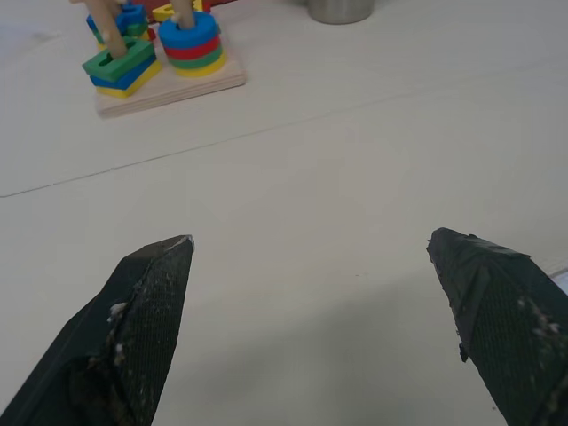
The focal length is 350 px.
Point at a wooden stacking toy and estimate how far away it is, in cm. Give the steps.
Pixel: (190, 39)
Edge pixels: (162, 45), (218, 29)
Size in the image = sqrt((218 - 162)**2 + (45 - 29)**2) = 58 px
Actual size ~ 4.7 cm
Distance = focal length * actual size / size in the image = 350 * 4.7 / 58 = 28.4 cm
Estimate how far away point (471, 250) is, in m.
0.080
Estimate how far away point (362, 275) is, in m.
0.173
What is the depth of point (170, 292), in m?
0.082
